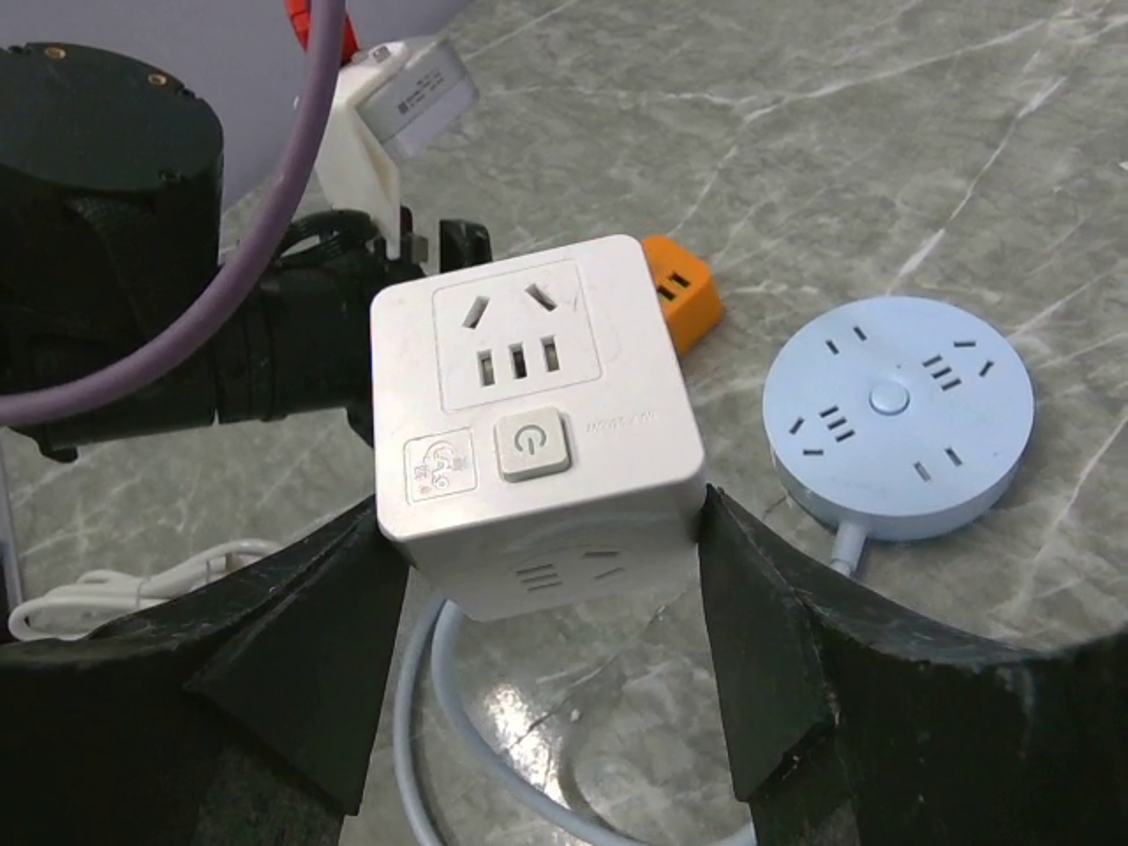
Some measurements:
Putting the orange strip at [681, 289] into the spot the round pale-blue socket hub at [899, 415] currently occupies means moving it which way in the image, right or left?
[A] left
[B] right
[B] right
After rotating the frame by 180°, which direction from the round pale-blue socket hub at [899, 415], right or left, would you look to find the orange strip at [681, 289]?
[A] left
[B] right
[B] right
